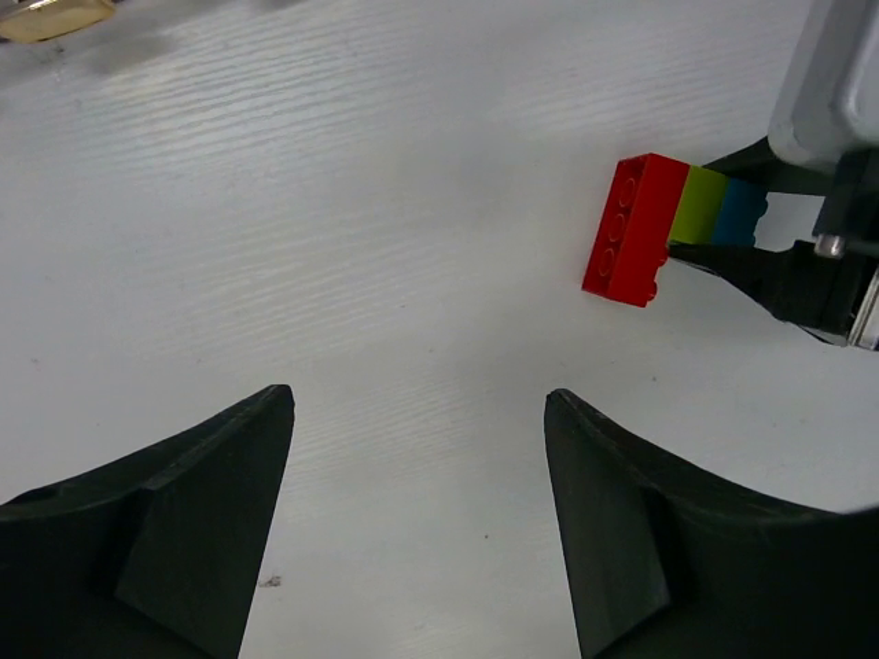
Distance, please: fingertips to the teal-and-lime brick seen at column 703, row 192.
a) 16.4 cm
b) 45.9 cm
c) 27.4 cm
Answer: a
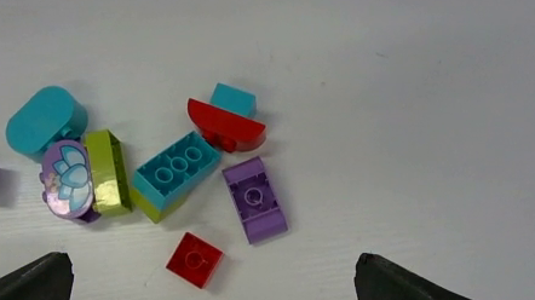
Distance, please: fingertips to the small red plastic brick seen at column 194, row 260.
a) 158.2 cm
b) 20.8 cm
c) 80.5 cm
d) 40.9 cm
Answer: b
